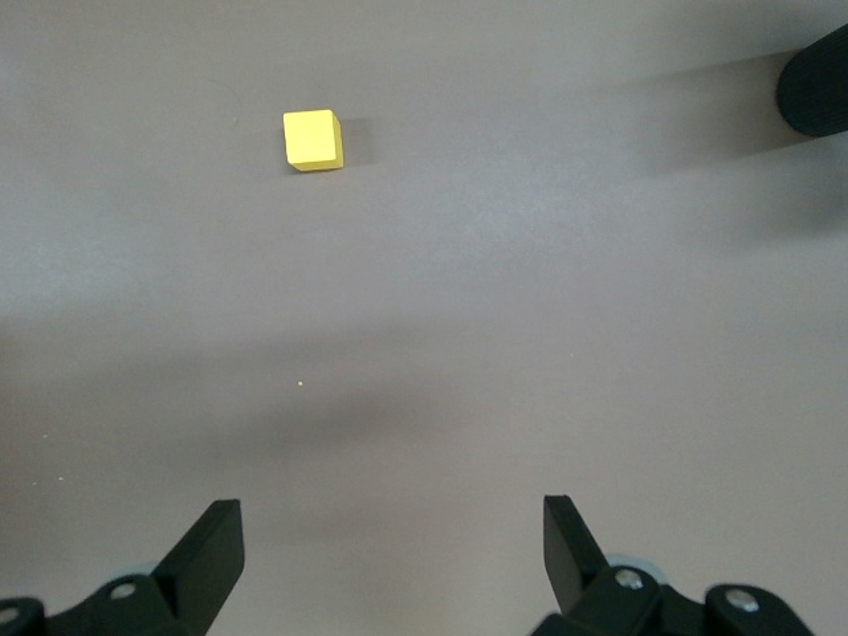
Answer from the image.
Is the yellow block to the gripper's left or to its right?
Left.

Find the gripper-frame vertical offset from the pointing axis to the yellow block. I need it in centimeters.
Up: 20.5 centimetres.

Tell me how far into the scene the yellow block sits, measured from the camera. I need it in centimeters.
~50.6 centimetres.

